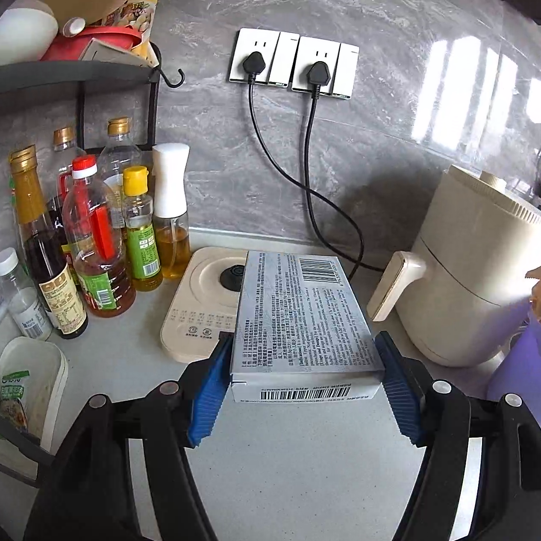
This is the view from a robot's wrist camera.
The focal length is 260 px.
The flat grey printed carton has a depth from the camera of twelve centimetres.
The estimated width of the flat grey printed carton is six centimetres.
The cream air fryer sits twenty-six centimetres from the camera.
